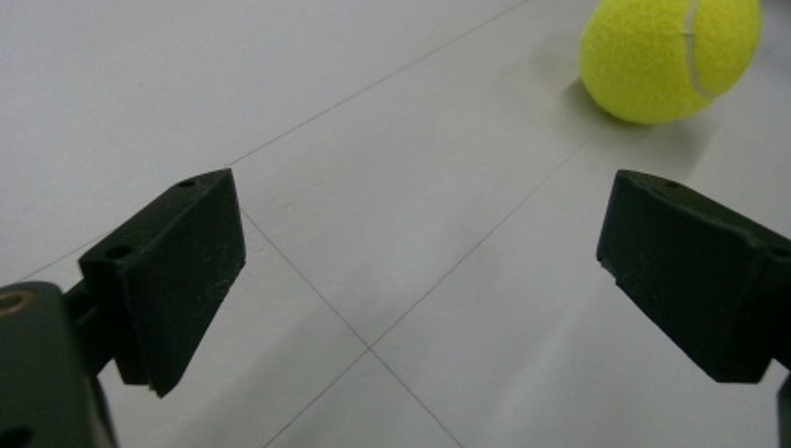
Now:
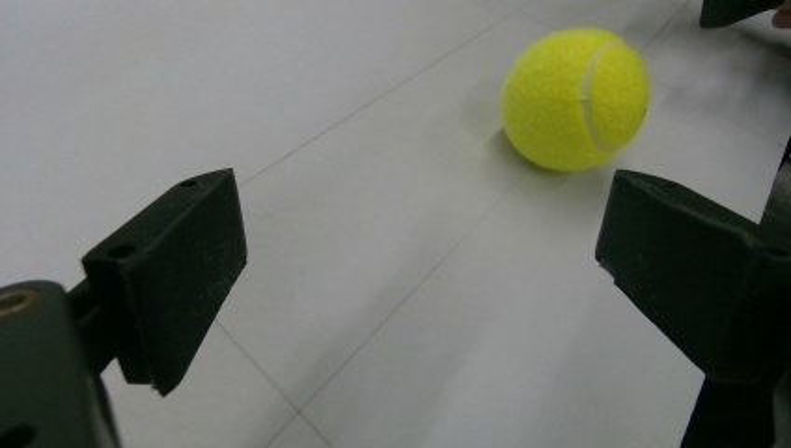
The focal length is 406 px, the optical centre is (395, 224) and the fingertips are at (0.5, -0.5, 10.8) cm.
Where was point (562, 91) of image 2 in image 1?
[661, 25]
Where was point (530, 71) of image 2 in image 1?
[623, 6]
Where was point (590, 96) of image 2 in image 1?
[695, 29]
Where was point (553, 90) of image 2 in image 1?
[650, 24]
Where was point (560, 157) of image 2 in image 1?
[649, 104]
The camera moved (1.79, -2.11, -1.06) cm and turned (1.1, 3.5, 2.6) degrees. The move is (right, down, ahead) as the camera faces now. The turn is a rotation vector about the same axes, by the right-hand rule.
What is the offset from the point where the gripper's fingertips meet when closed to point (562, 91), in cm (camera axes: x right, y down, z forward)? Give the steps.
Match in image 1: (661, 25)
Lens distortion: small
Corrected for the turn = (661, 25) rotated by (-1.1, -3.5, -2.6) degrees = (616, 31)
Parallax in y = 31 - 91 = -60 px
Pixels from centre = 31 - 224 = -193 px
Depth = (focal length * move down - pixels from centre * move ahead) / parallax = (406 * (-2.11) - (-193) * (-1.06)) / (-60) = (-856.66 - 204.58) / (-60) = -1061.24 / (-60) = 17.7 cm
Right of the camera = (x - centre x) * depth / focal length = (562 - 395) * 17.7 / 406 = 7.3 cm
Down from the camera = (y - centre y) * depth / focal length = (91 - 224) * 17.7 / 406 = -5.8 cm
From the fingertips = (right, down, depth) - fingertips = (7.3, -5.8, 17.7) - (0.5, -0.5, 10.8) = (6.8, -5.3, 6.9) cm
Between the fingers? no
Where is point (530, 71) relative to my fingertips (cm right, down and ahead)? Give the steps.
Match in image 1: (623, 6)
Lens distortion: small
Corrected for the turn = (623, 6) rotated by (-1.1, -3.5, -2.6) degrees = (580, 13)
Parallax in y = 13 - 71 = -58 px
Pixels from centre = 13 - 224 = -211 px
Depth = (focal length * move down - pixels from centre * move ahead) / parallax = (406 * (-2.11) - (-211) * (-1.06)) / (-58) = (-856.66 - 223.66) / (-58) = -1080.32 / (-58) = 18.6 cm
Right of the camera = (x - centre x) * depth / focal length = (530 - 395) * 18.6 / 406 = 6.2 cm
Down from the camera = (y - centre y) * depth / focal length = (71 - 224) * 18.6 / 406 = -7.0 cm
From the fingertips = (right, down, depth) - fingertips = (6.2, -7.0, 18.6) - (0.5, -0.5, 10.8) = (5.7, -6.5, 7.8) cm
Between the fingers? no
